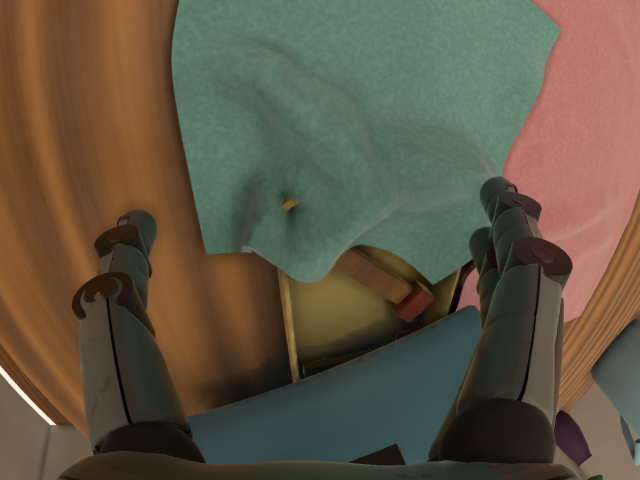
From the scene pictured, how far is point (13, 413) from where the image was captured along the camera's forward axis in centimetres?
101.4

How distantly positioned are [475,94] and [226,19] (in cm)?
13.5

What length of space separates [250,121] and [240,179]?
0.029 meters

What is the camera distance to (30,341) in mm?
171

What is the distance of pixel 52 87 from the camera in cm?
10.7

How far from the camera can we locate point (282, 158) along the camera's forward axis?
14.3 centimetres

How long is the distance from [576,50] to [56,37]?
308mm

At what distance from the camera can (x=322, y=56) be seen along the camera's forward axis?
13.3 centimetres

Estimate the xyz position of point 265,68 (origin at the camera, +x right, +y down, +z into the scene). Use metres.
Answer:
(-0.022, -0.068, 0.119)

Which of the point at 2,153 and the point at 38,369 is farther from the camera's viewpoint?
the point at 38,369

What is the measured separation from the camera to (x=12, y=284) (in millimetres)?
147

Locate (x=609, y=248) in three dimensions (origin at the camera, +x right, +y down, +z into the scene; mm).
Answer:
(360, 11, 301)

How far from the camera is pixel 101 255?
97mm

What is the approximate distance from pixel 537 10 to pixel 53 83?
0.257 metres

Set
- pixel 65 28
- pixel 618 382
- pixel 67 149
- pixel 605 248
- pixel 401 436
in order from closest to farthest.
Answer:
pixel 65 28
pixel 67 149
pixel 401 436
pixel 605 248
pixel 618 382

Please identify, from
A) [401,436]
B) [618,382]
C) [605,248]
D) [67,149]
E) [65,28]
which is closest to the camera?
[65,28]

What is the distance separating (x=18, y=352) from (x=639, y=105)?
1.953ft

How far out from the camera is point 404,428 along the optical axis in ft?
0.527

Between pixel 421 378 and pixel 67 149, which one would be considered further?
pixel 421 378

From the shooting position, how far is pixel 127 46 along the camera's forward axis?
11.1 centimetres

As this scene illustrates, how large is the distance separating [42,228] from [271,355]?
176 millimetres

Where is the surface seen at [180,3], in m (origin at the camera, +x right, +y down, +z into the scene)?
(-0.058, -0.098, 0.104)

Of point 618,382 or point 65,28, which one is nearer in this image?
point 65,28
